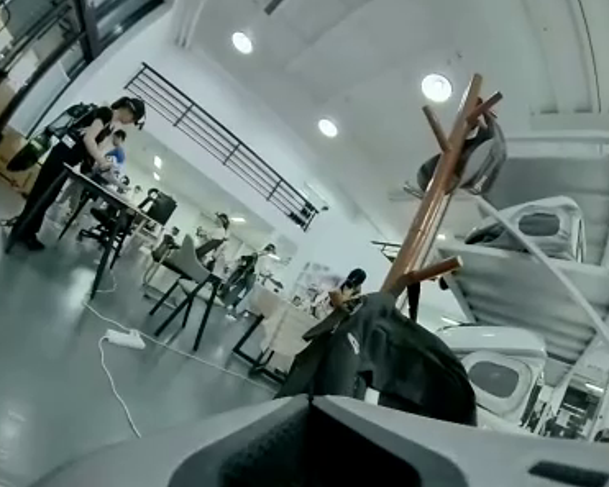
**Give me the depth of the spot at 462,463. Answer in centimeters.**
It's roughly 4.3 centimeters from the lens.

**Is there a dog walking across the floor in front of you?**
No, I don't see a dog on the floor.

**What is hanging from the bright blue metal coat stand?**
The stand is brown and looks wooden; a black garment hangs on it.

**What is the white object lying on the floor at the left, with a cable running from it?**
It looks like a power strip.

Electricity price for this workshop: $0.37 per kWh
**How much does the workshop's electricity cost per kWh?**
$0.37 per kWh

